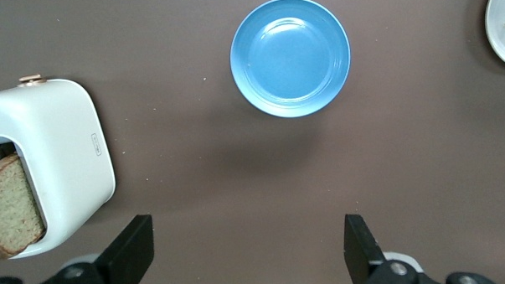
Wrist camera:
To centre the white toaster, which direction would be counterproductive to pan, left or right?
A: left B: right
B
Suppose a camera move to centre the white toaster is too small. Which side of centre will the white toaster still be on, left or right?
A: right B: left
B
